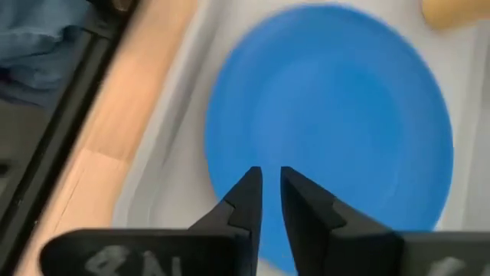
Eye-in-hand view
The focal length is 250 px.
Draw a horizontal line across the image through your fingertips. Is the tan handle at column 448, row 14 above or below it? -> above
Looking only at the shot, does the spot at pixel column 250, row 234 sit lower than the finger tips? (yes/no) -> yes
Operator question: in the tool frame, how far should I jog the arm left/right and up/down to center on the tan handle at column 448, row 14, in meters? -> right: 0.216 m, up: 0.088 m
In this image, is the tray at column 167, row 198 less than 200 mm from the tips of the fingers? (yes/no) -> yes
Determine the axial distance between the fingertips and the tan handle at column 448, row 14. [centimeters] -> 21.0 cm
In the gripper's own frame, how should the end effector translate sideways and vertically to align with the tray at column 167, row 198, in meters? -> left: 0.079 m, down: 0.071 m
